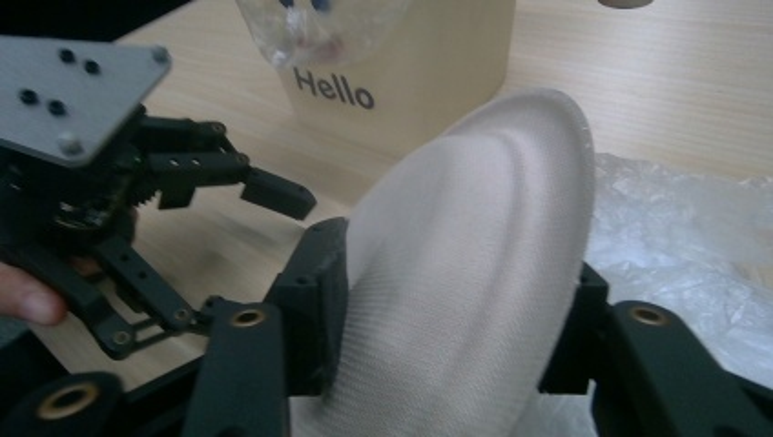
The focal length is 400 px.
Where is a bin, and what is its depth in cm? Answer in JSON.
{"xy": [411, 62], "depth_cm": 21.7}
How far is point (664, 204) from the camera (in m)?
0.220
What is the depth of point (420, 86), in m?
0.230
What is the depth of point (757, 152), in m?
0.236
